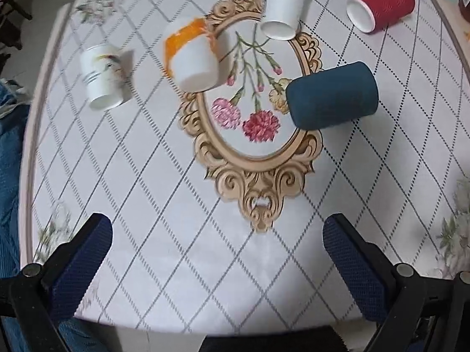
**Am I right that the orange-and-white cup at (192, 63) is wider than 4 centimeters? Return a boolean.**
true

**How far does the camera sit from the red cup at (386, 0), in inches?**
11.4 inches

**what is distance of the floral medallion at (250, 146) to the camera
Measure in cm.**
34.0 centimeters

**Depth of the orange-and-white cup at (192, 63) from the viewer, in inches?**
12.7 inches

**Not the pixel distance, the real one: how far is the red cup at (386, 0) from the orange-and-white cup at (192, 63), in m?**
0.315 meters

